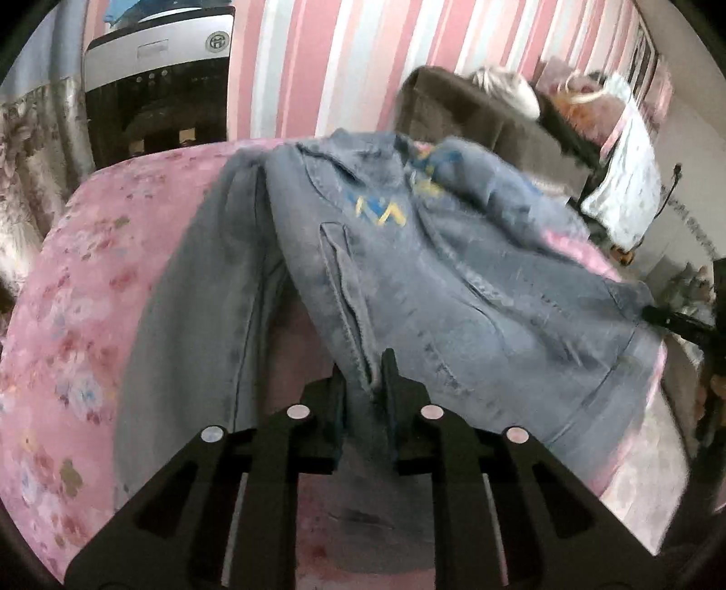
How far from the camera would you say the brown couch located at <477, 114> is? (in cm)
63.7 centimetres
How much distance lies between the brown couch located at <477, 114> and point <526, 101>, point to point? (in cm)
30.0 centimetres
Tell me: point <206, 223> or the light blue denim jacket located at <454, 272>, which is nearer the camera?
point <206, 223>
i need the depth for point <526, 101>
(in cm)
69.2 centimetres
